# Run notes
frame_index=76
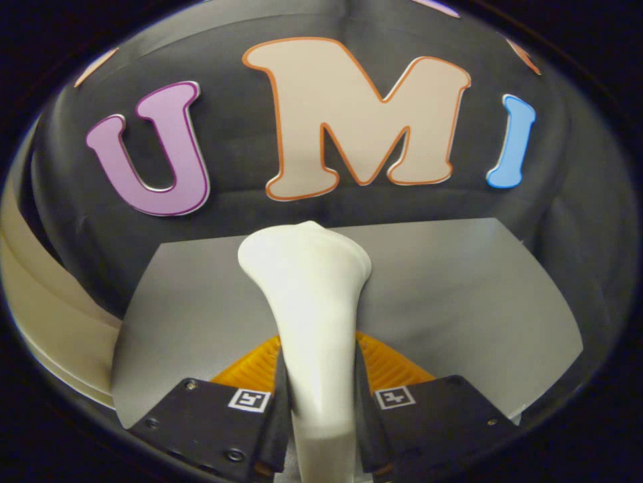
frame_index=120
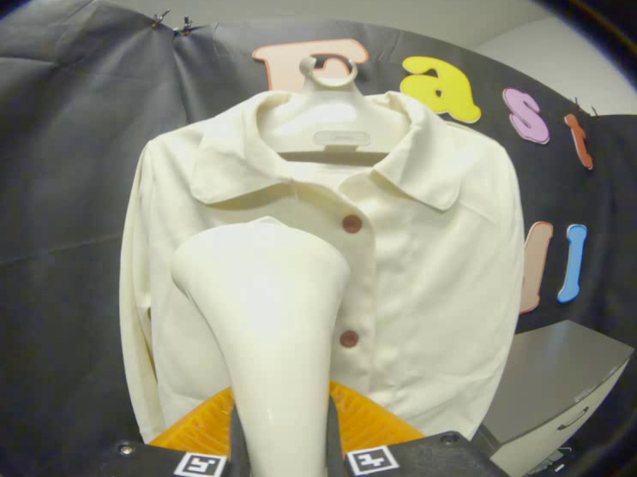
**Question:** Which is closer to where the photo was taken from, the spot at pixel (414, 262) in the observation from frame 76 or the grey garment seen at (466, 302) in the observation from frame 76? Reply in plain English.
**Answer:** The grey garment seen at (466, 302) in the observation from frame 76 is closest.

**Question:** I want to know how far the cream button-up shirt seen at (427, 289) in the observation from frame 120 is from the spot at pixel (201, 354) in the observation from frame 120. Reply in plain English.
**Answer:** ~19.5 cm

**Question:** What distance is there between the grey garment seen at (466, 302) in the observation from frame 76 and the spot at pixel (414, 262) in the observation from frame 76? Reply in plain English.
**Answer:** 7.5 cm or so.

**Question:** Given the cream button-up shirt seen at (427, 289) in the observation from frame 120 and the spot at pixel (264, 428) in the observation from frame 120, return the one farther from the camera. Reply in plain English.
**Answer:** The cream button-up shirt seen at (427, 289) in the observation from frame 120.

